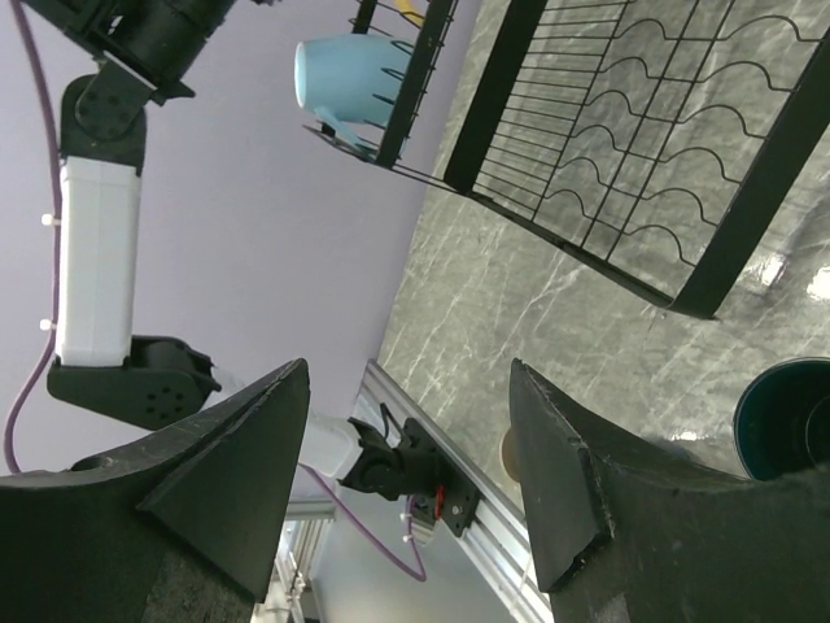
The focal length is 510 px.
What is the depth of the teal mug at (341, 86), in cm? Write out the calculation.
True size ≈ 8.4 cm
Edge pixels: (328, 125), (360, 34)
Size in the image = √((360 − 328)² + (125 − 34)²) = 96 px
Depth = focal length × true size / size in the image = 510 × 8.4 / 96 = 44.6 cm
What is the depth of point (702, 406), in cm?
41.1
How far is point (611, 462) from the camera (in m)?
0.07
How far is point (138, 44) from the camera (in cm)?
38.9
